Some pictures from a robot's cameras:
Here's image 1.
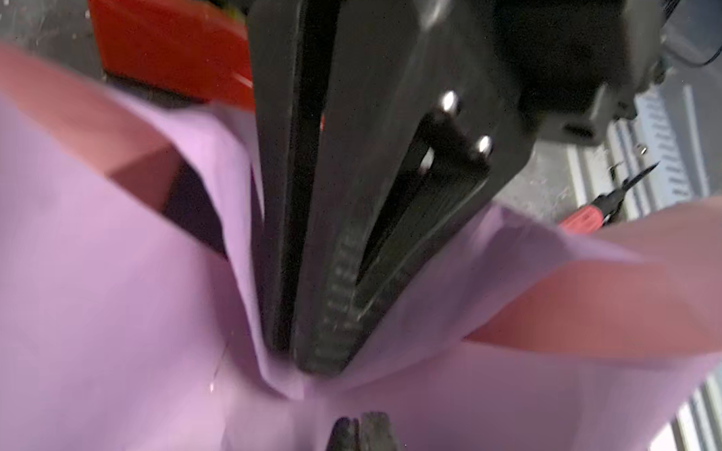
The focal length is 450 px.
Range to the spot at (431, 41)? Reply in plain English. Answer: Relative to the camera, the spot at (431, 41) sits at a depth of 3.1 in.
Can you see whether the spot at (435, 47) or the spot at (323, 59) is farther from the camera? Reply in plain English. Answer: Of the spot at (435, 47) and the spot at (323, 59), the one farther from the camera is the spot at (323, 59).
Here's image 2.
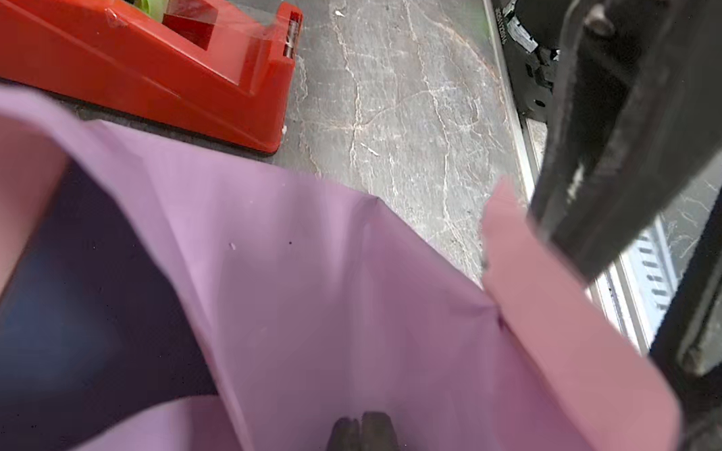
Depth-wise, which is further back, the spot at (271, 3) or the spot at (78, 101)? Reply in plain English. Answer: Looking at the spot at (271, 3) and the spot at (78, 101), the one further back is the spot at (271, 3).
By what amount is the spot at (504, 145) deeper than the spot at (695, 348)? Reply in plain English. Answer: Relative to the spot at (695, 348), the spot at (504, 145) is further back by 10.7 in.
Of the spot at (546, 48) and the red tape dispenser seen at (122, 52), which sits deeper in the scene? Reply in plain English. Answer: Looking at the spot at (546, 48) and the red tape dispenser seen at (122, 52), the one further back is the spot at (546, 48).
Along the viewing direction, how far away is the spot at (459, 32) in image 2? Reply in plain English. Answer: The estimated depth of the spot at (459, 32) in image 2 from the camera is 16.0 in.
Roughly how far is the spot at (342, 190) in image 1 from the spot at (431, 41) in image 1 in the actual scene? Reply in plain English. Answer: Measured point to point, the spot at (342, 190) in image 1 and the spot at (431, 41) in image 1 are 1.2 in apart.
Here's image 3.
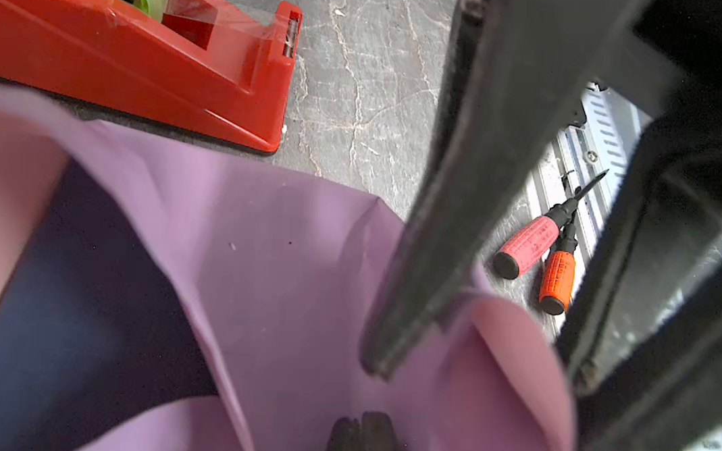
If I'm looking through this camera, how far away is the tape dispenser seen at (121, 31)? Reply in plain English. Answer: The distance from the camera to the tape dispenser seen at (121, 31) comes out to 8.1 in.
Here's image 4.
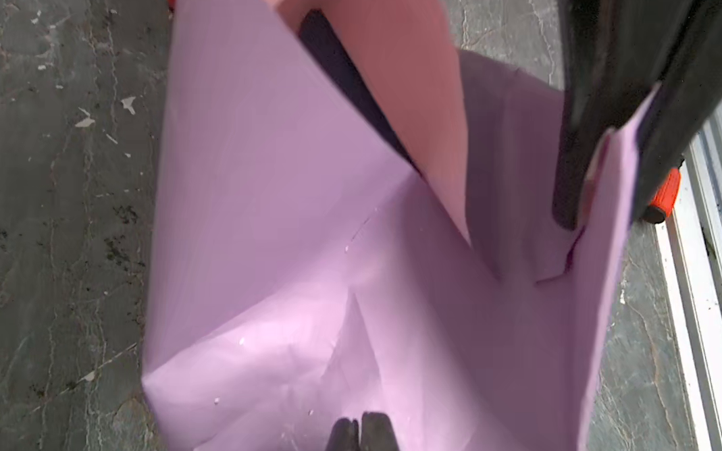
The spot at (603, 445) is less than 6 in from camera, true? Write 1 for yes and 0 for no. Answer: 0
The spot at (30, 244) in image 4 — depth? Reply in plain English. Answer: The spot at (30, 244) in image 4 is at a depth of 9.0 in.
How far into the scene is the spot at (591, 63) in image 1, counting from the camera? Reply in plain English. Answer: The distance from the camera to the spot at (591, 63) in image 1 comes out to 3.8 in.
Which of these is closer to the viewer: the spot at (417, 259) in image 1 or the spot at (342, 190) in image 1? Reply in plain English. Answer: Looking at the spot at (417, 259) in image 1 and the spot at (342, 190) in image 1, what sits nearer the lens is the spot at (342, 190) in image 1.
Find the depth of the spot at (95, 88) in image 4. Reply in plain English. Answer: The estimated depth of the spot at (95, 88) in image 4 from the camera is 10.2 in.
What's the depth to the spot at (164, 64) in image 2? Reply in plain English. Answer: The z-distance from the camera to the spot at (164, 64) in image 2 is 8.6 in.
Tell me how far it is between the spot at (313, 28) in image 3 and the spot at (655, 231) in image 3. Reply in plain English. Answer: Measured point to point, the spot at (313, 28) in image 3 and the spot at (655, 231) in image 3 are 12.0 in apart.
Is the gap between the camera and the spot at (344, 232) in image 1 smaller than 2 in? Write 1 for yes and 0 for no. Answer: 0
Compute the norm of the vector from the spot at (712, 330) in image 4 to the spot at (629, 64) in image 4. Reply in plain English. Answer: The vector from the spot at (712, 330) in image 4 to the spot at (629, 64) in image 4 has a length of 11.9 in.
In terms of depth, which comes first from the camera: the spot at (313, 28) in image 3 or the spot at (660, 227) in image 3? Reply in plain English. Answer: From the camera's viewpoint, the closer of the spot at (313, 28) in image 3 and the spot at (660, 227) in image 3 is the spot at (660, 227) in image 3.
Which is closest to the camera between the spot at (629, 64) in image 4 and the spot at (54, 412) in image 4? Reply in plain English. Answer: Of the spot at (629, 64) in image 4 and the spot at (54, 412) in image 4, the one in front from the camera's view is the spot at (629, 64) in image 4.
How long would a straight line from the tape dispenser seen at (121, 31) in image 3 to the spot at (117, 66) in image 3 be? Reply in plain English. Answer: Measured in 3D, the distance from the tape dispenser seen at (121, 31) in image 3 to the spot at (117, 66) in image 3 is 0.8 in.
